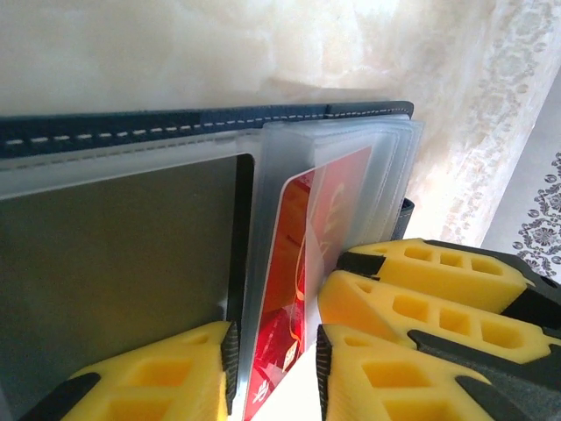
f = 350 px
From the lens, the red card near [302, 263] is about 10 cm away.
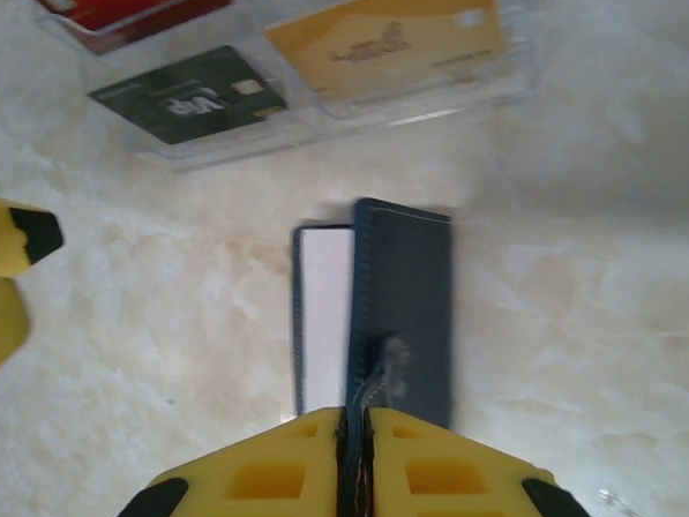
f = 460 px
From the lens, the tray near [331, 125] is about 22 cm away.
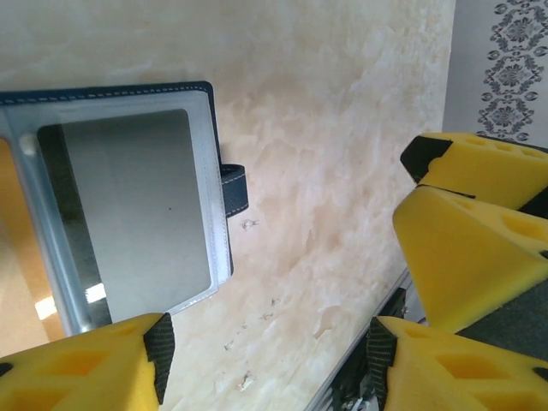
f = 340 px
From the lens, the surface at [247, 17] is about 17 cm away.
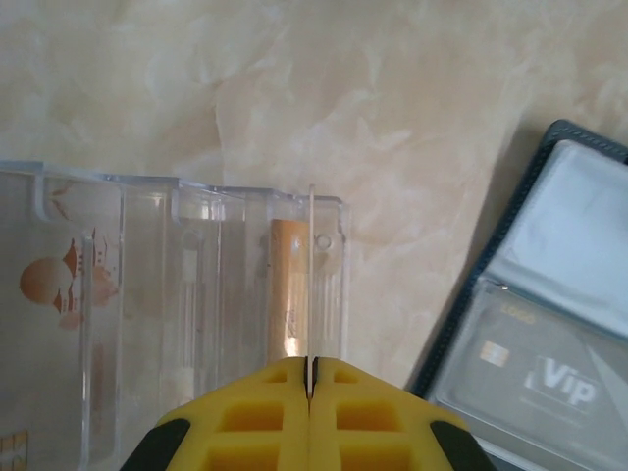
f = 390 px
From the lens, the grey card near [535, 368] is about 17 cm away.
